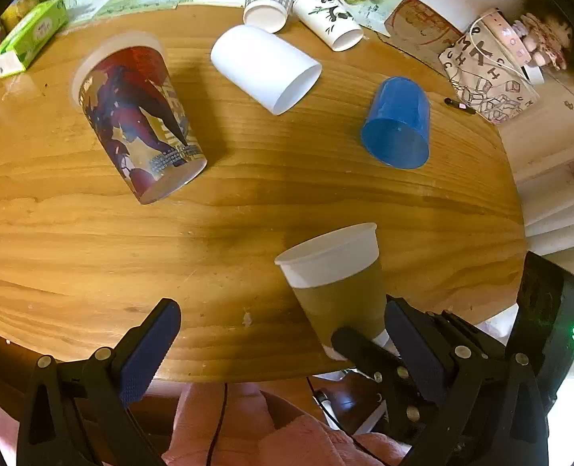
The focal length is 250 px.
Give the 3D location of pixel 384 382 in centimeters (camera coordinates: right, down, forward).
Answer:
(5.0, 7.6, 10.2)

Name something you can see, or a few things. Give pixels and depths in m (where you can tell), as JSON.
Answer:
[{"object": "printed comic-figure cup", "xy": [135, 119], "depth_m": 0.114}, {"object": "green box", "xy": [27, 37]}, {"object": "letter-printed bag", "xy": [484, 79]}, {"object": "wooden table", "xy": [239, 211], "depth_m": 0.189}, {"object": "panda cup", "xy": [328, 17]}]

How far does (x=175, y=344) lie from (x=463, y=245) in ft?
1.11

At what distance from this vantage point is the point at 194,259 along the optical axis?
0.17m

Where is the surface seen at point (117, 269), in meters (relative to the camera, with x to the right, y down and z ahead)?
(-0.128, 0.028, 0.153)

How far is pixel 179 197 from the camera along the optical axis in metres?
0.18

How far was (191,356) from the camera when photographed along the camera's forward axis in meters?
0.16

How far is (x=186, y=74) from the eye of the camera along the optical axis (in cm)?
19.6

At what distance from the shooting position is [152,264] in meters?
0.16

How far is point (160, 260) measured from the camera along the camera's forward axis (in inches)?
6.48

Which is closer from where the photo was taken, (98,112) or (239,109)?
(98,112)

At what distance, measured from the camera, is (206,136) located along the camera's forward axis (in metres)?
0.19

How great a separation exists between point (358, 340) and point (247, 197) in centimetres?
13.3

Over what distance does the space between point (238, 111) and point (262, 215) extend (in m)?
0.10

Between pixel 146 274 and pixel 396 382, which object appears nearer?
pixel 396 382

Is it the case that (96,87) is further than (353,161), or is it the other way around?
(353,161)

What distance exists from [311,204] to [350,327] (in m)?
0.11

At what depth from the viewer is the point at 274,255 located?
0.625ft
